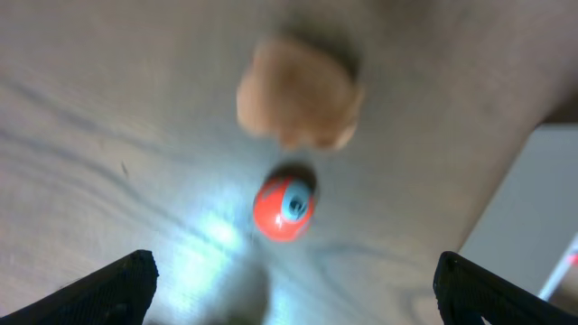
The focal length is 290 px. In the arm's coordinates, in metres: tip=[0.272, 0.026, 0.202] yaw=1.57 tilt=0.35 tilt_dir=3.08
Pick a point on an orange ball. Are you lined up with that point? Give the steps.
Orange ball: pixel (284, 207)
Where the gripper would land: (285, 179)
Gap right in the image ≈ -0.001 m
Gap up in the image ≈ -0.021 m
Image right, in the arm's axes = (cos(yaw), sin(yaw)) = (cos(1.57), sin(1.57)) = (0.001, 1.000)
Image up, in the arm's axes = (-sin(yaw), cos(yaw)) = (-1.000, 0.001)
Move = gap right × image right + gap up × image up = -0.001 × (0.001, 1.000) + (-0.021) × (-1.000, 0.001) = (0.021, -0.001) m
Goal = tip + move = (0.272, 0.026) + (0.021, -0.001) = (0.293, 0.025) m
Length of the move = √(0.021² + (-0.001)²) = 0.021 m
Lined up (within 0.02 m)? 0.021 ≥ 0.02, so no
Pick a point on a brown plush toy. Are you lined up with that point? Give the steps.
Brown plush toy: pixel (300, 95)
Where the gripper would land: (285, 179)
Gap right in the image ≈ 0.010 m
Gap up in the image ≈ 0.071 m
Image right, in the arm's axes = (cos(yaw), sin(yaw)) = (cos(1.57), sin(1.57)) = (0.001, 1.000)
Image up, in the arm's axes = (-sin(yaw), cos(yaw)) = (-1.000, 0.001)
Move = gap right × image right + gap up × image up = 0.010 × (0.001, 1.000) + 0.071 × (-1.000, 0.001) = (-0.071, 0.010) m
Goal = tip + move = (0.272, 0.026) + (-0.071, 0.010) = (0.201, 0.036) m
Length of the move = √((-0.071)² + 0.010²) = 0.072 m
Lined up (within 0.02 m)? 0.072 ≥ 0.02, so no
